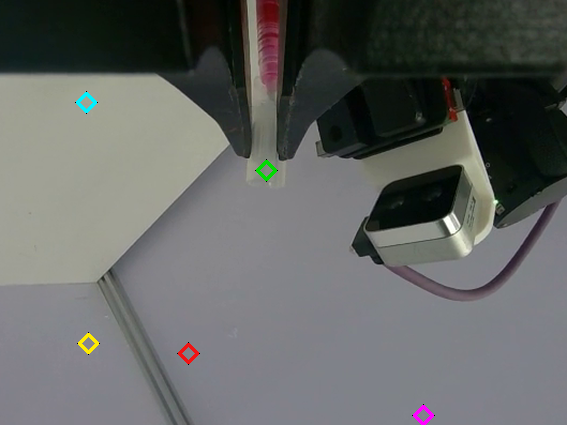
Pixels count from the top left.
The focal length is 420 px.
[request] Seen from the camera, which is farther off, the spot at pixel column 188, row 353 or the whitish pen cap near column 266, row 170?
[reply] spot at pixel column 188, row 353
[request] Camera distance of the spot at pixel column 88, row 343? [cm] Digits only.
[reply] 77.0
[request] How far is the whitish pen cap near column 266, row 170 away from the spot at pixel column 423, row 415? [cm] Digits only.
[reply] 62.0
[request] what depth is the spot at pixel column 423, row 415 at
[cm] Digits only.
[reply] 63.9
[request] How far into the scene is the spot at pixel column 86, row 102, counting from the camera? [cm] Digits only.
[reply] 52.1
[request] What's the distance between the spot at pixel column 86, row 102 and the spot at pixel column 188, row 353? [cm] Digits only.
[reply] 52.1
